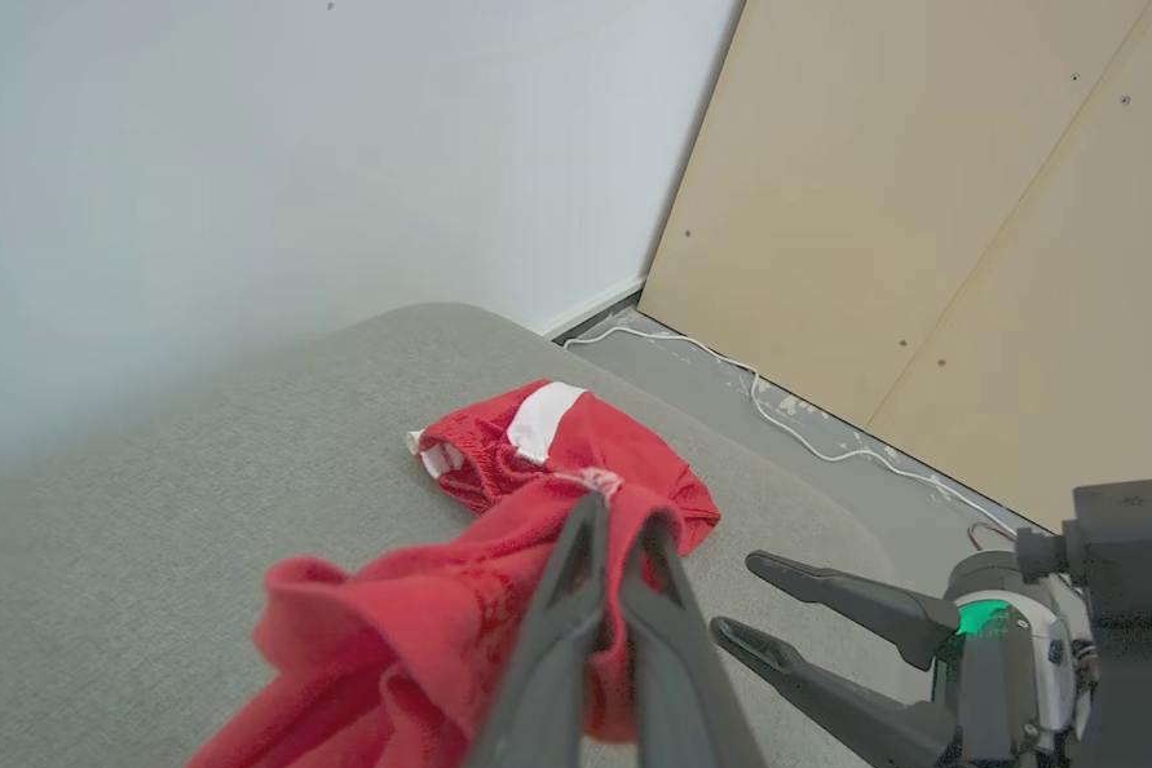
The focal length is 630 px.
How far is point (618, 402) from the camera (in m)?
0.551
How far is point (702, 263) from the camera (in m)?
1.330
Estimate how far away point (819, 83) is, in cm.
107.7
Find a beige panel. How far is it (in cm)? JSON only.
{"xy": [1005, 194], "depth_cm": 102.7}
